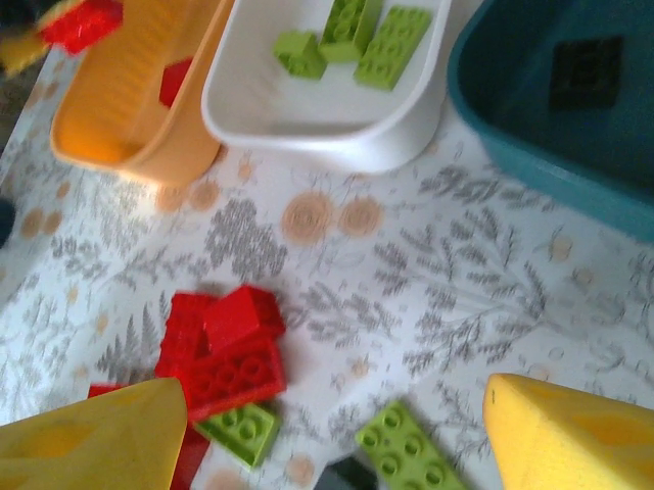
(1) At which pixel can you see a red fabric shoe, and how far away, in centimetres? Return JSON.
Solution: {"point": null, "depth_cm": null}
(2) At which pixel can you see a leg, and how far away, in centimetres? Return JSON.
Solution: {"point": null, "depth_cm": null}
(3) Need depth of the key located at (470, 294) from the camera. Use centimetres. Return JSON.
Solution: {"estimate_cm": null}
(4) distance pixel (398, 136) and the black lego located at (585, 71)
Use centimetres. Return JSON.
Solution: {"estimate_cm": 10.4}
